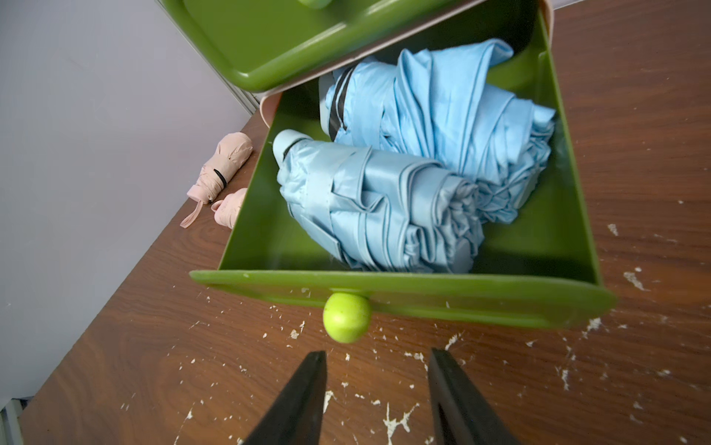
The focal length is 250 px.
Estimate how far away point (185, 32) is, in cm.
13.9
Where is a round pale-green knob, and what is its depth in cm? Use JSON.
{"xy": [346, 309], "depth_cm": 11.4}
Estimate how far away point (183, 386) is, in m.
0.273
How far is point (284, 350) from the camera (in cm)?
24.2
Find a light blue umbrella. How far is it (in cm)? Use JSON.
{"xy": [386, 209], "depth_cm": 11.2}
